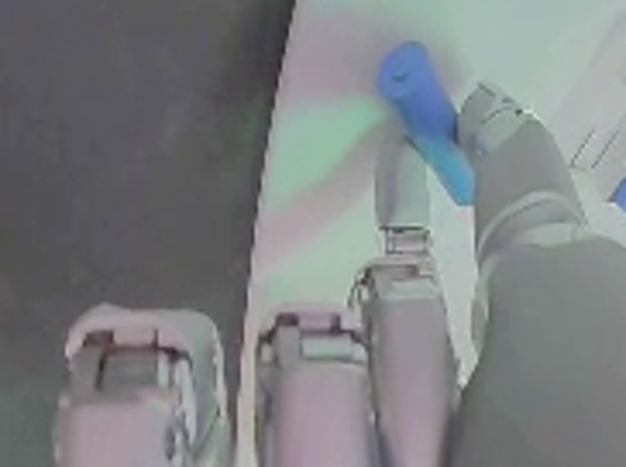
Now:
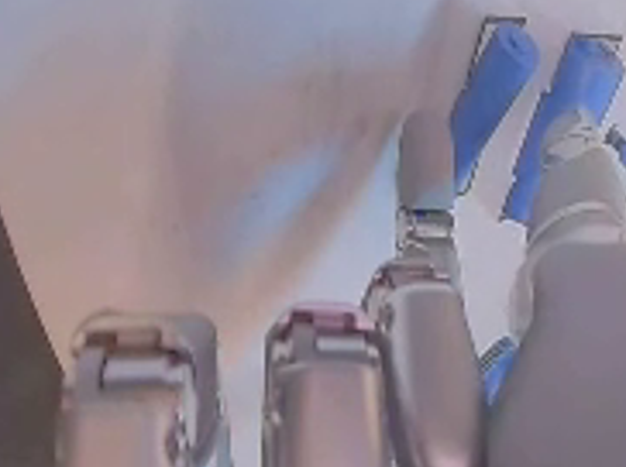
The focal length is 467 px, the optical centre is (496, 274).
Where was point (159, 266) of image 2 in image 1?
[381, 129]
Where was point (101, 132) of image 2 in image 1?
[397, 2]
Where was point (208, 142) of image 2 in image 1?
[455, 47]
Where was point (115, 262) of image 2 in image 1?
[354, 110]
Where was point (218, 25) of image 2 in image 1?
out of view
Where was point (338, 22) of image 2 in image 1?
out of view
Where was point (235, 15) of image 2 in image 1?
out of view
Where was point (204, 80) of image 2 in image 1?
[473, 1]
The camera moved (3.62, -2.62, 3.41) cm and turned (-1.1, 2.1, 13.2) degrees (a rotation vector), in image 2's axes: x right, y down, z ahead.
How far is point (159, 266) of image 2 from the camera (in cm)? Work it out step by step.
Same point in image 1: (381, 129)
Lens distortion: too large to triangulate
Depth by eye: about 9.7 cm
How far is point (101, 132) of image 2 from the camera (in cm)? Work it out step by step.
Same point in image 1: (397, 2)
Lens distortion: too large to triangulate
Depth by eye: about 6.9 cm
